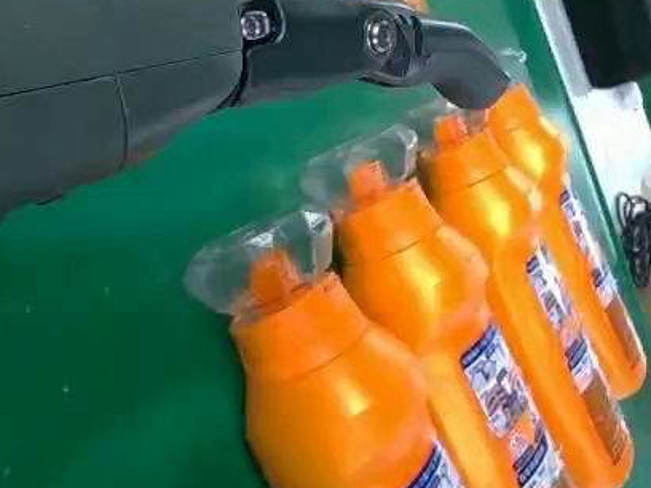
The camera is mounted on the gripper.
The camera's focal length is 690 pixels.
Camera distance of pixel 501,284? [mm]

433 millimetres

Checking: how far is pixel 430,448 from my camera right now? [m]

0.295 metres

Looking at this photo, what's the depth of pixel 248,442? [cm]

29.4 centimetres

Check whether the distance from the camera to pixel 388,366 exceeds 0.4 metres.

No

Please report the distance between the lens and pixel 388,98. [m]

0.475 metres

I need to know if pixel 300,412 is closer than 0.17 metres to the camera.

No

